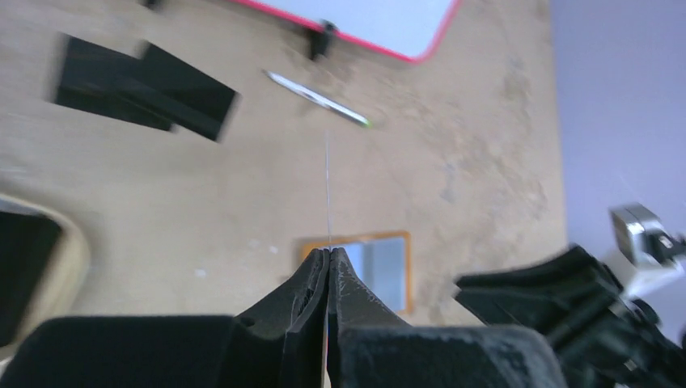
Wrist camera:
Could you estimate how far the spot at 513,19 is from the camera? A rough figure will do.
Around 60 cm.
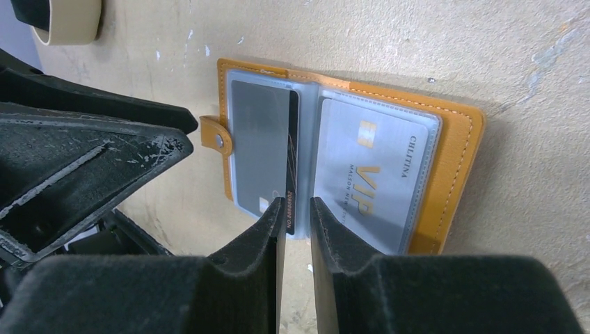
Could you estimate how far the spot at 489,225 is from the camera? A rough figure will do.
Around 12 cm.
